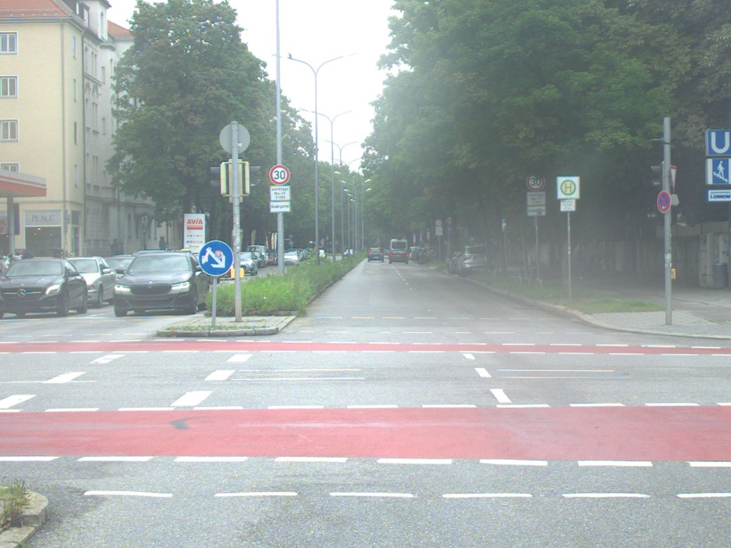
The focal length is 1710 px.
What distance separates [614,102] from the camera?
1808 inches

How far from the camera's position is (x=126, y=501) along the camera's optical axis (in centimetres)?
1016

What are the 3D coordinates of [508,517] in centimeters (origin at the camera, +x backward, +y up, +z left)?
(-969, -137, -81)

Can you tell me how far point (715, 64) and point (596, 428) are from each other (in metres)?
34.9

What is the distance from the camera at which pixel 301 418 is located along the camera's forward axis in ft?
49.1

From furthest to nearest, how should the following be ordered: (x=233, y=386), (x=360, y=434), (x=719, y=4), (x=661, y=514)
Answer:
(x=719, y=4) → (x=233, y=386) → (x=360, y=434) → (x=661, y=514)

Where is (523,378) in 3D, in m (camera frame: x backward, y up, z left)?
(-19.07, -1.16, -1.77)

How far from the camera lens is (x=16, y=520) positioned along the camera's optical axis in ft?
29.0

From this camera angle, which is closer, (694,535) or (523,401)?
(694,535)

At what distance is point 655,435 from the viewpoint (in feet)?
44.2

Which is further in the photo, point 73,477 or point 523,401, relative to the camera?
point 523,401

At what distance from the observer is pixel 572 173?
1920 inches

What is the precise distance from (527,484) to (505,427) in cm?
313

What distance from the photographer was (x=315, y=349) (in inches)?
962

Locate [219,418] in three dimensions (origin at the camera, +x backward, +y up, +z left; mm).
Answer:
(-15037, -1262, 1278)

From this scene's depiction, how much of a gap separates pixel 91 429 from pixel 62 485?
3424mm

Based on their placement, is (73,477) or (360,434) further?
(360,434)

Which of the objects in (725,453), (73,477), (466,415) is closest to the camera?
(73,477)

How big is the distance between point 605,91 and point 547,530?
37.5m

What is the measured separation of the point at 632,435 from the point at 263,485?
156 inches

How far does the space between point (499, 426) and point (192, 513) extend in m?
5.14

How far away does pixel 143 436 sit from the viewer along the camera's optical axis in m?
13.6

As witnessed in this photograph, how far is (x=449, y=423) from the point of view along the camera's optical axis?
14436 mm
